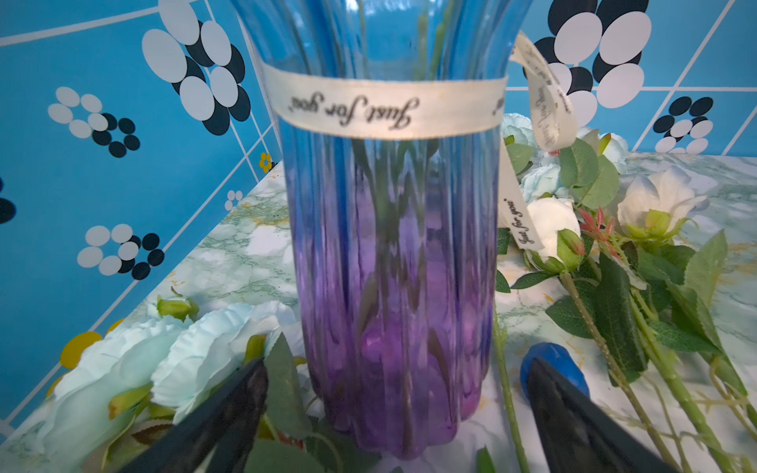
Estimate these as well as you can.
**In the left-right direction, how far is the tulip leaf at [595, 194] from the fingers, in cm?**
Right 17.7 cm.

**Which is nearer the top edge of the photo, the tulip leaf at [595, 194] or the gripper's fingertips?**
The tulip leaf at [595, 194].

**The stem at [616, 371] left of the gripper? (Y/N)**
N.

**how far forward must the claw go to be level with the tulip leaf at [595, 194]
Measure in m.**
Approx. 0.152 m.

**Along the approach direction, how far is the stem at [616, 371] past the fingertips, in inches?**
Approx. 1.9 in.

